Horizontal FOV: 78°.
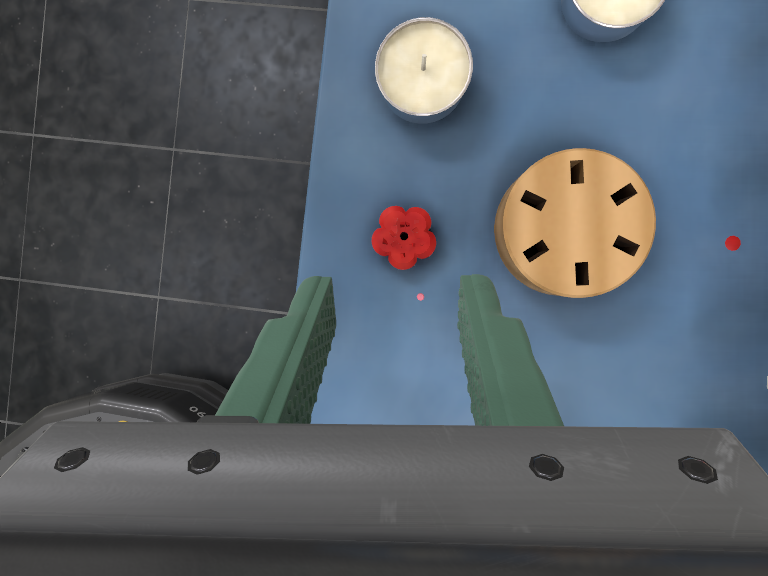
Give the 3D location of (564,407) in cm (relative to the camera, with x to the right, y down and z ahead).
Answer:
(7.6, 5.1, 19.9)

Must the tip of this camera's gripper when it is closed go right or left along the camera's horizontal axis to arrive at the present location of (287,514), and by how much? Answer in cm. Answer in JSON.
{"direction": "left", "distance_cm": 1.7}

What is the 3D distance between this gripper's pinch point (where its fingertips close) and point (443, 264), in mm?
46

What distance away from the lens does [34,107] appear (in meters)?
1.05

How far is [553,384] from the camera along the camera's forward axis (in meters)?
0.20

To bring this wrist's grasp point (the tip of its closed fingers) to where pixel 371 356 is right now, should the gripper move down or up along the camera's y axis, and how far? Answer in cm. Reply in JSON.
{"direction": "down", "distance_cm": 2.5}

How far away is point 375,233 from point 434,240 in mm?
25

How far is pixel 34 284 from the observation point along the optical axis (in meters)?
1.06

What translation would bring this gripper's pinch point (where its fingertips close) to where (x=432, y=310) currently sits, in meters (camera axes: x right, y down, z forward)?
(0.017, 0.005, 0.038)

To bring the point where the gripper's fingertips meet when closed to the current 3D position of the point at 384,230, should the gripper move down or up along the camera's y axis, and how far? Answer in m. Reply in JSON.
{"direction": "up", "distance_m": 0.028}

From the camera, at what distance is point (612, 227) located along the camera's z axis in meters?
0.17

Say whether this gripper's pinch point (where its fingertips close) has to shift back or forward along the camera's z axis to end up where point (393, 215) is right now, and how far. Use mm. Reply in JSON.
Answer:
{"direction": "forward", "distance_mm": 30}

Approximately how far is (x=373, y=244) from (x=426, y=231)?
0.074 feet

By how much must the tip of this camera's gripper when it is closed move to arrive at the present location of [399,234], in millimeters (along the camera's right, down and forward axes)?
(2, -27, 30)

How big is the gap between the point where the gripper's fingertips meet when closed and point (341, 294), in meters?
0.05

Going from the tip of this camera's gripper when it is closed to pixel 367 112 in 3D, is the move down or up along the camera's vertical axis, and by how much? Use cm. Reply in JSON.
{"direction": "up", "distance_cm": 8.0}

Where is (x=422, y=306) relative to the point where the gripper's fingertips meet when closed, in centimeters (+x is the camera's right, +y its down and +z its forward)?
(1.2, 0.3, 3.9)

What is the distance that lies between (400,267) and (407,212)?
0.02 m

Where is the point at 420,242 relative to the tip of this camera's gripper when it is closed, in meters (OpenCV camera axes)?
(0.011, -0.023, 0.029)

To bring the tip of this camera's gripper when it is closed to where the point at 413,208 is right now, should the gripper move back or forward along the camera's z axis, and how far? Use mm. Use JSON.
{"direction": "forward", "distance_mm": 31}
